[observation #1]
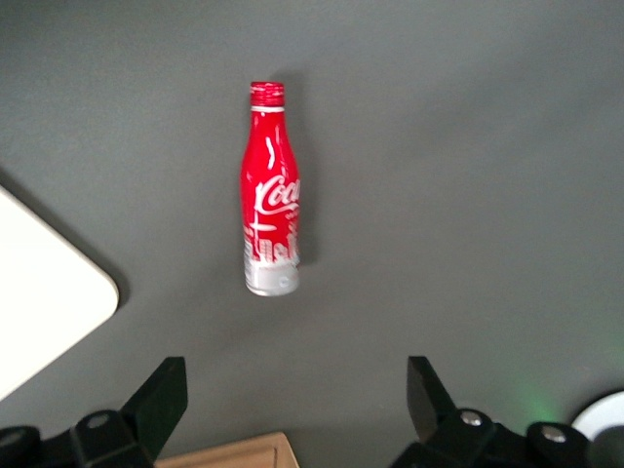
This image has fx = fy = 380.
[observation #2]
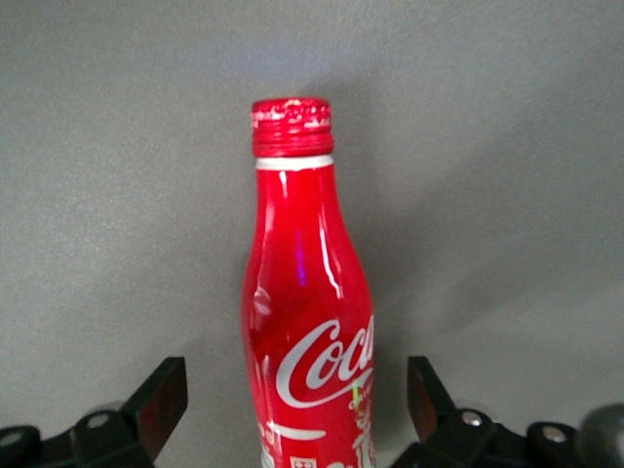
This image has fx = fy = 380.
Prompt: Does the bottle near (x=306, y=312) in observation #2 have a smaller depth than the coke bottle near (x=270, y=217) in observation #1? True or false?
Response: true

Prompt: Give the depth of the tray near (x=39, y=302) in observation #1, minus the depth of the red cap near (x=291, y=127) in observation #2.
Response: 26.9 centimetres

